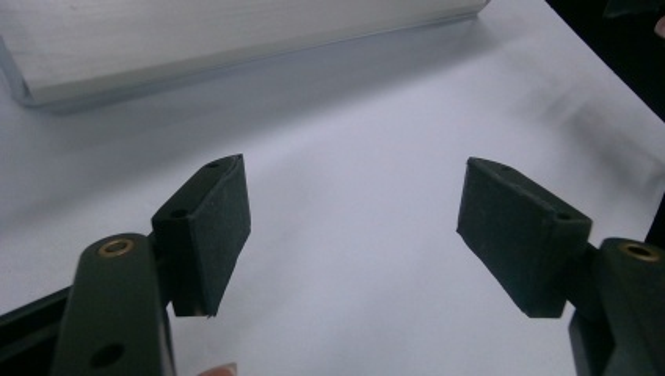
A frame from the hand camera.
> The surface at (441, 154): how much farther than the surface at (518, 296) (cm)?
16.0 centimetres.
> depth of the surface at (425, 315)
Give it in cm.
17.9 centimetres.
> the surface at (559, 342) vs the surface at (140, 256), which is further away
The surface at (559, 342).
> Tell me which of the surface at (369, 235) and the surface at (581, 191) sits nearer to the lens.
The surface at (369, 235).
